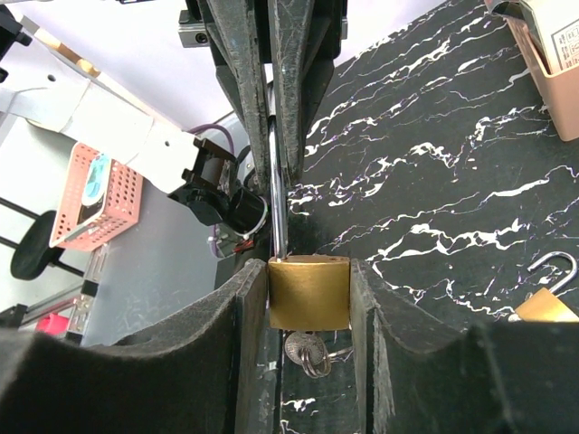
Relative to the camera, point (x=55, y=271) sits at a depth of 205.3 centimetres.
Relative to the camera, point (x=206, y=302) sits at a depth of 10.3 centimetres.
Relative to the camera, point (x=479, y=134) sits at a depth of 41.1 centimetres.
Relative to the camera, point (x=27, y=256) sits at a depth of 180.3 centimetres.
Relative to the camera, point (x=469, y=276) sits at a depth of 34.9 centimetres.
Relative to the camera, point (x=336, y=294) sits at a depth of 14.0 centimetres.
